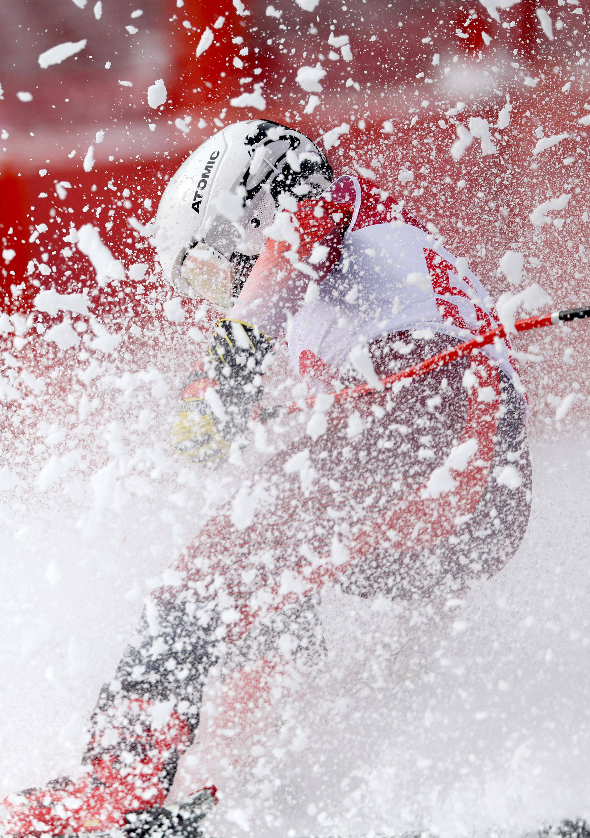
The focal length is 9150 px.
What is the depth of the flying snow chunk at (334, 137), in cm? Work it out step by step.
Opposite edges: (323, 144), (350, 128)
True span ≈ 4.5 cm
Span in the image = sqrt((350 - 323)^2 + (144 - 128)^2) = 31 px
Depth = focal length * true span / span in the image = 9150 * 4.5 / 31 = 1328.2 cm
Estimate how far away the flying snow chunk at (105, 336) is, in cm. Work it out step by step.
Opposite edges: (89, 319), (120, 341)
True span ≈ 5.7 cm
Span in the image = sqrt((120 - 89)^2 + (341 - 319)^2) = 38 px
Depth = focal length * true span / span in the image = 9150 * 5.7 / 38 = 1372.5 cm
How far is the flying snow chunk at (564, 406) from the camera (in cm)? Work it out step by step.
Opposite edges: (573, 392), (555, 420)
True span ≈ 4.8 cm
Span in the image = sqrt((573 - 555)^2 + (420 - 392)^2) = 33 px
Depth = focal length * true span / span in the image = 9150 * 4.8 / 33 = 1330.9 cm
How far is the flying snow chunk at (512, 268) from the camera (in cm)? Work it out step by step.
Opposite edges: (511, 250), (511, 283)
True span ≈ 4.7 cm
Span in the image = 283 - 250 = 33 px
Depth = focal length * true span / span in the image = 9150 * 4.7 / 33 = 1303.2 cm
